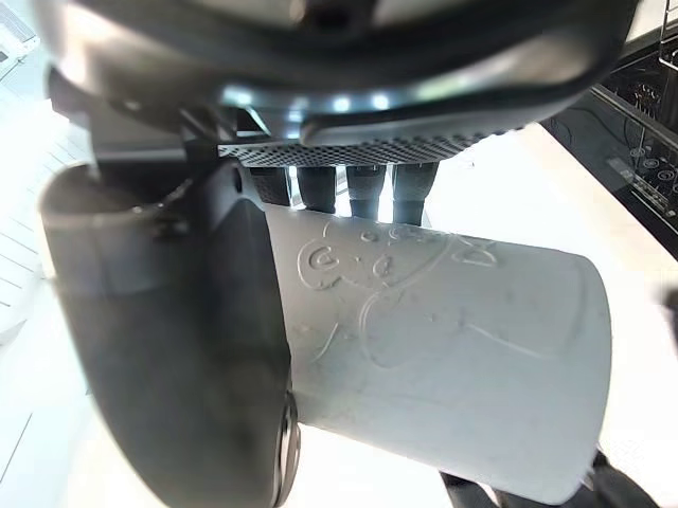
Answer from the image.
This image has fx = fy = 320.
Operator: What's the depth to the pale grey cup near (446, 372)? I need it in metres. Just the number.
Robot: 0.077
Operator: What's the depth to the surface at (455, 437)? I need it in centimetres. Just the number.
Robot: 7.5
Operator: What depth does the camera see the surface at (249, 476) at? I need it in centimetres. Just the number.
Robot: 6.5
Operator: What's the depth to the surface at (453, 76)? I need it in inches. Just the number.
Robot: 2.0
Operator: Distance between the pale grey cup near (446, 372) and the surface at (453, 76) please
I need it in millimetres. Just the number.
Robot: 62
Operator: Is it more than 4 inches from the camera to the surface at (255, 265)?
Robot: nope
